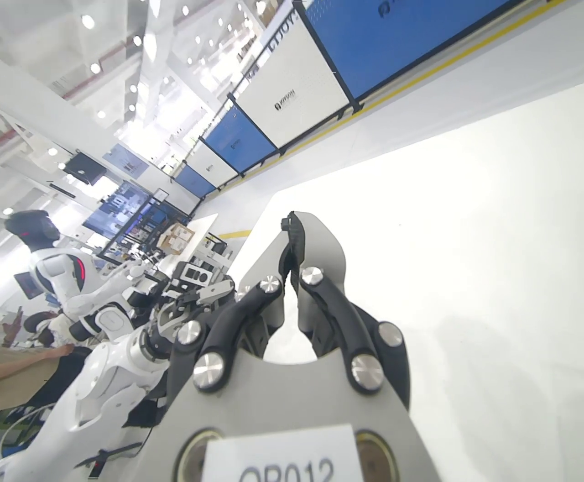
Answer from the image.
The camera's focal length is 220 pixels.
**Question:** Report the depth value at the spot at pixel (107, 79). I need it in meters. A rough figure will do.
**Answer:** 4.58 meters

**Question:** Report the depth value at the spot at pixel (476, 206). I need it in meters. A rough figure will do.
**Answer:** 0.30 meters

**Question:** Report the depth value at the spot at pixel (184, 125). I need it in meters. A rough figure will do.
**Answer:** 5.37 meters

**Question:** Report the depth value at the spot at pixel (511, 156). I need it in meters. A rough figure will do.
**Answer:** 0.30 meters

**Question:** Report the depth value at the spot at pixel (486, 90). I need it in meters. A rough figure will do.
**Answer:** 1.25 meters

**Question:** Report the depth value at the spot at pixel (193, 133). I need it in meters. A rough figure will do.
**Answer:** 5.51 meters

